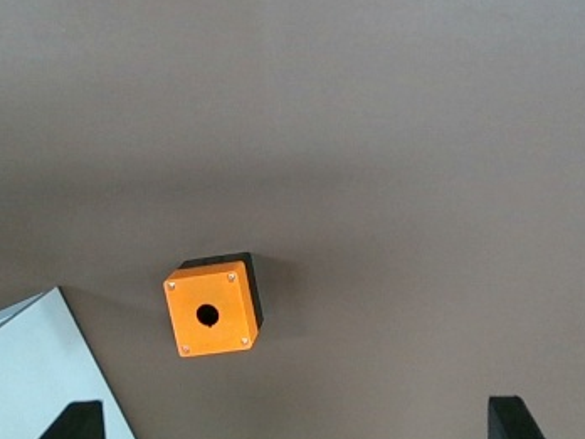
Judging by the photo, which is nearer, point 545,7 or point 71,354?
point 545,7

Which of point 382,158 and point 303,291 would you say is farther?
point 303,291

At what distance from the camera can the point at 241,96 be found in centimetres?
63.4

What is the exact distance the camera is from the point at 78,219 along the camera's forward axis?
27.20 inches

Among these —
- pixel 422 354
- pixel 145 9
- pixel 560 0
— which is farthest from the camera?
pixel 422 354

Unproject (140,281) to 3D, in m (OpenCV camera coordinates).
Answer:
(-0.157, 0.064, 0.698)

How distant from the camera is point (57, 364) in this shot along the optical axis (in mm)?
658

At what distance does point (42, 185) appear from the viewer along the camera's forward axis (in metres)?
0.688

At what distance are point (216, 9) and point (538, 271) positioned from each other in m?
0.406

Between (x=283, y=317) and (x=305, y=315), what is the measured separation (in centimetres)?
2.3

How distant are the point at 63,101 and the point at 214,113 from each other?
0.155 meters

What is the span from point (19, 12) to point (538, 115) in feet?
1.694

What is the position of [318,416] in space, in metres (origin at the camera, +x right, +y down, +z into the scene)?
(0.029, 0.208, 0.706)

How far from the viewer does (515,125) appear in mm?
601

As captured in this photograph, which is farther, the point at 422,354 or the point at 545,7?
the point at 422,354

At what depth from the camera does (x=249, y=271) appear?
0.661m

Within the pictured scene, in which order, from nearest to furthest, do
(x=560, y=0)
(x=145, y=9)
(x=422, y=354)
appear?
1. (x=560, y=0)
2. (x=145, y=9)
3. (x=422, y=354)

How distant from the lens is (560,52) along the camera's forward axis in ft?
1.897

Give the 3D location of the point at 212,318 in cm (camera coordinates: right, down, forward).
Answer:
(-7.5, 9.4, 63.9)

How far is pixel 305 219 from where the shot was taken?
65.5 cm

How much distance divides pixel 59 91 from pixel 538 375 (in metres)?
0.563

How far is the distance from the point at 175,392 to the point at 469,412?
12.31 inches

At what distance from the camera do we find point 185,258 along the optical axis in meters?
0.684
